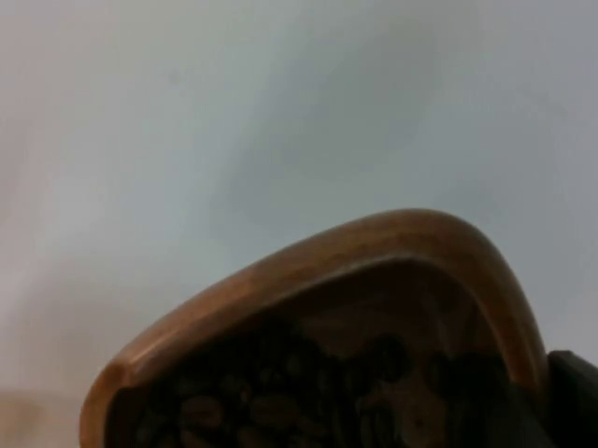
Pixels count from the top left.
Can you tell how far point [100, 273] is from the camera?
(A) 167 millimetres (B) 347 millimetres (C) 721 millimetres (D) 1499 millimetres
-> (B) 347 millimetres
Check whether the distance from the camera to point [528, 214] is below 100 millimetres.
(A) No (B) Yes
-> (A) No
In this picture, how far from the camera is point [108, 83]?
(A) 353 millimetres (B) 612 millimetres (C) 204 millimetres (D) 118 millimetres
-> (A) 353 millimetres
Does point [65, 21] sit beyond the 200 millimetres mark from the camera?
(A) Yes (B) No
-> (A) Yes
